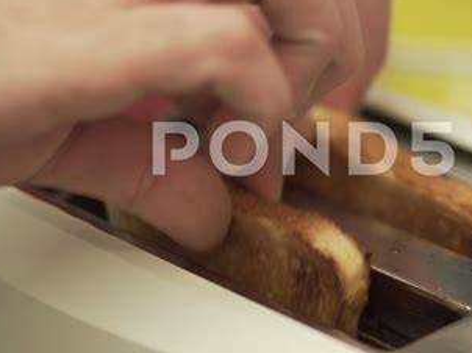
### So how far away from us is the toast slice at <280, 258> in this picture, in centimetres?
59.2 cm

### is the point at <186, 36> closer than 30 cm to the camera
no

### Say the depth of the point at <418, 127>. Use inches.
27.0 in

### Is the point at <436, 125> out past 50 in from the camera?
no

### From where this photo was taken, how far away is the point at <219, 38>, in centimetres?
51.8 cm

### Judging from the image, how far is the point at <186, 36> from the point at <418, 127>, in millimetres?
185 mm

